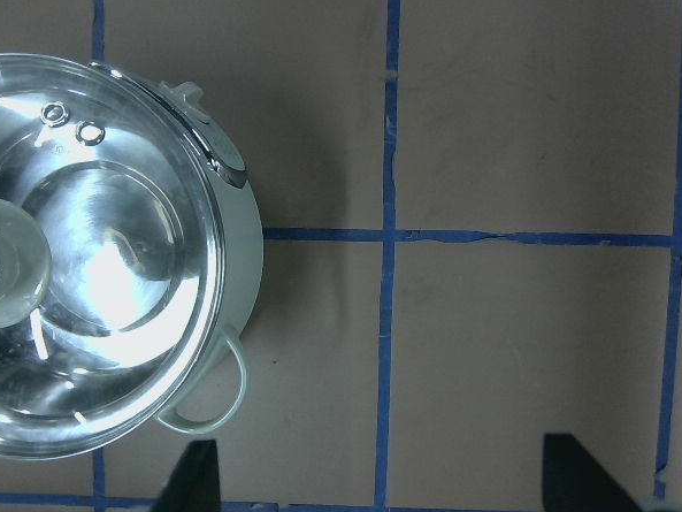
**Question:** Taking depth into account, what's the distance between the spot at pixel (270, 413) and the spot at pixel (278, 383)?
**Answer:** approx 0.027 metres

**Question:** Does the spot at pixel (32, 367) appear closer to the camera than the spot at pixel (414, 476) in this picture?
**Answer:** Yes

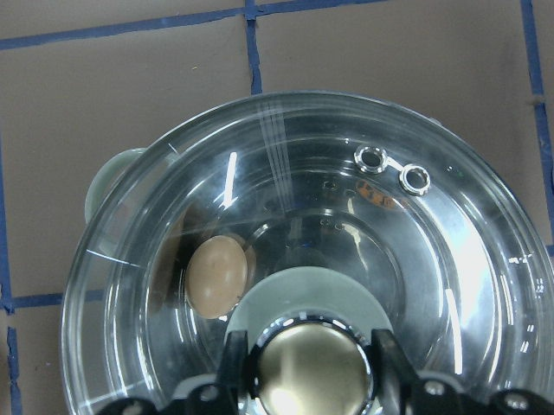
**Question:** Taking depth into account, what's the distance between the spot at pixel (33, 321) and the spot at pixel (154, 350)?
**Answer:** approx 0.195 metres

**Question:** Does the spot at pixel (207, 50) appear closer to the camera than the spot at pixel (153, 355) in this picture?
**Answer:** No

